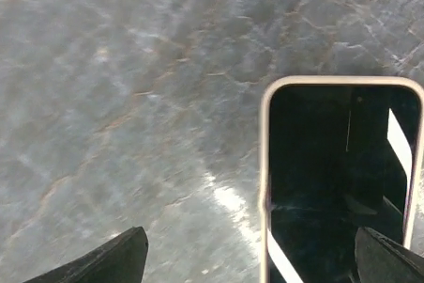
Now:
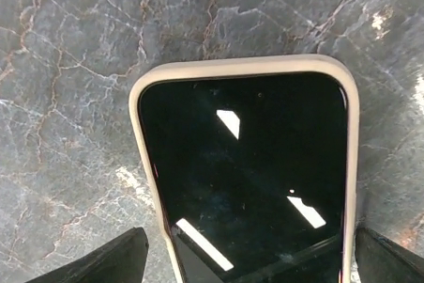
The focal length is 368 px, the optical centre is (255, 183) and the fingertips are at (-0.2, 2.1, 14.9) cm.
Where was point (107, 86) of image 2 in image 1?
[240, 90]
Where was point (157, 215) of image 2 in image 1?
[259, 193]
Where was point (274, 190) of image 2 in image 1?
[357, 175]
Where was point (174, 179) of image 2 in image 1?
[283, 161]
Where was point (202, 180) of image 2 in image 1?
[304, 164]
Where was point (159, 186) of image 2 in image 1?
[270, 166]
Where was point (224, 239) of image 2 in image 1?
[309, 216]
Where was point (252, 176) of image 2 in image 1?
[343, 162]
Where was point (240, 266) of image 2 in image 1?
[319, 243]
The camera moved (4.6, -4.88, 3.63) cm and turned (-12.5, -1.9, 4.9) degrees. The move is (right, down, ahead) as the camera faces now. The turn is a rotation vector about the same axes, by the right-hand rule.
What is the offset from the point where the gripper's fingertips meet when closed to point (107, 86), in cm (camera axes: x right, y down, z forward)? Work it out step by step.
Same point in image 1: (240, 90)
Lens distortion: small
Corrected for the turn = (240, 90) rotated by (12.5, 1.9, -4.9) degrees = (239, 0)
Shift in x = 239 - 107 = 132 px
Pixels from centre = 239 - 255 = -16 px
Depth = (focal length * move right - pixels from centre * move ahead) / shift = (368 * 4.6 - (-16) * 3.63) / 132 = (1692.8 - (-58.08)) / 132 = 1750.88 / 132 = 13.3 cm
Right of the camera = (x - centre x) * depth / focal length = (107 - 255) * 13.3 / 368 = -5.3 cm
Down from the camera = (y - centre y) * depth / focal length = (86 - 183) * 13.3 / 368 = -3.5 cm
Offset = (right, down, depth) - fingertips = (-5.3, -3.5, 13.3) - (-0.2, 2.1, 14.9) = (-5.1, -5.6, -1.6) cm
If I closed now, would that point be between the fingertips? no
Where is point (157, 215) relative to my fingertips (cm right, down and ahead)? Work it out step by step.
Same point in image 1: (259, 193)
Lens distortion: small
Corrected for the turn = (259, 193) rotated by (12.5, 1.9, -4.9) degrees = (269, 111)
Shift in x = 269 - 157 = 112 px
Pixels from centre = 269 - 255 = 14 px
Depth = (focal length * move right - pixels from centre * move ahead) / shift = (368 * 4.6 - 14 * 3.63) / 112 = (1692.8 - 50.82) / 112 = 1641.98 / 112 = 14.7 cm
Right of the camera = (x - centre x) * depth / focal length = (157 - 255) * 14.7 / 368 = -3.9 cm
Down from the camera = (y - centre y) * depth / focal length = (215 - 183) * 14.7 / 368 = 1.3 cm
Offset = (right, down, depth) - fingertips = (-3.9, 1.3, 14.7) - (-0.2, 2.1, 14.9) = (-3.7, -0.8, -0.2) cm
If I closed now, would that point be between the fingertips? maybe
